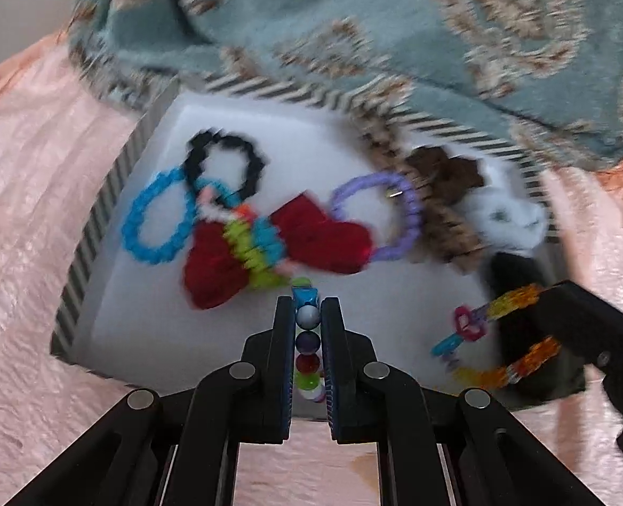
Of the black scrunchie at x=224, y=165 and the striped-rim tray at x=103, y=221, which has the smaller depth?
the striped-rim tray
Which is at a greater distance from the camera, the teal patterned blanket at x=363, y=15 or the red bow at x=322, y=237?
the teal patterned blanket
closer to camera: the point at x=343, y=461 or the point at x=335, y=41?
the point at x=343, y=461
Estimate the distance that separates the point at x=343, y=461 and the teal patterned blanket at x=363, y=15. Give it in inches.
14.0in
